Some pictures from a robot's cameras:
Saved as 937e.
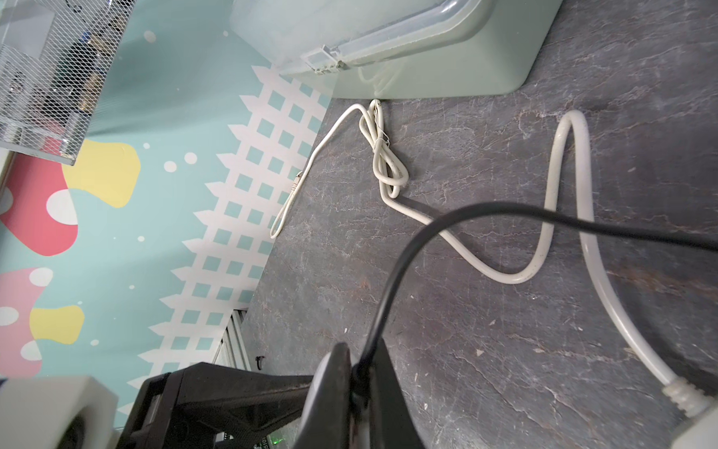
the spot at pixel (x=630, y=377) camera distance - 0.157 m
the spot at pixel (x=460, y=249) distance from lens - 0.242 m
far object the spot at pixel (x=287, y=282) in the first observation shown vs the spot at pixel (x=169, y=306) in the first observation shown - The spot at pixel (x=169, y=306) in the first observation shown
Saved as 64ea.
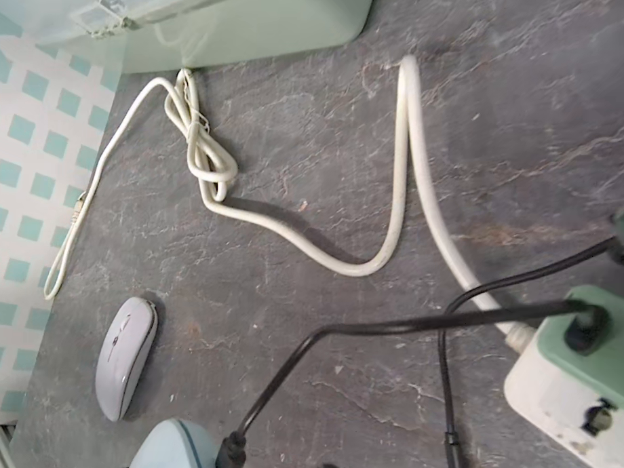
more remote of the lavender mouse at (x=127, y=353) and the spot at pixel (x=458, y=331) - The lavender mouse at (x=127, y=353)
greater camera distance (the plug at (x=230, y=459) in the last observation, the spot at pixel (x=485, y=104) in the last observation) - The spot at pixel (x=485, y=104) in the last observation
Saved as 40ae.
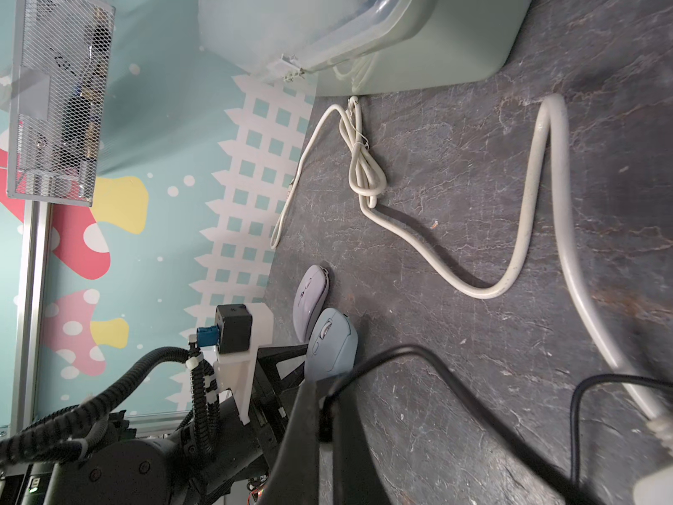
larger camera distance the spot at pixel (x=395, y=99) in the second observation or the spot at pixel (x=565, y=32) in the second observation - The spot at pixel (x=395, y=99) in the second observation
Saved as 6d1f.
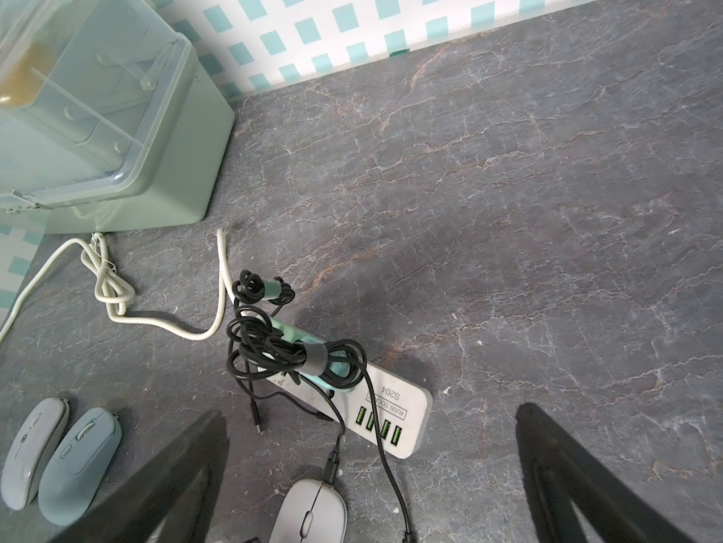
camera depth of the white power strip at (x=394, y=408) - 0.244 m
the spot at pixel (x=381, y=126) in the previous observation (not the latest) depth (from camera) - 0.348 m
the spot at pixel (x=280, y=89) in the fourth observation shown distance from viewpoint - 0.482 m
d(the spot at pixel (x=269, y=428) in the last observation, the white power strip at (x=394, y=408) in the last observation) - 0.138 m
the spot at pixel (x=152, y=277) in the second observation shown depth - 0.433 m
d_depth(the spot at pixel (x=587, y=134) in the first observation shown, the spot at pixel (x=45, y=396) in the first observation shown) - 0.094 m
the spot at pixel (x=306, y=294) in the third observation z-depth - 0.405 m
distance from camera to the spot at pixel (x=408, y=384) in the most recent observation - 0.246 m
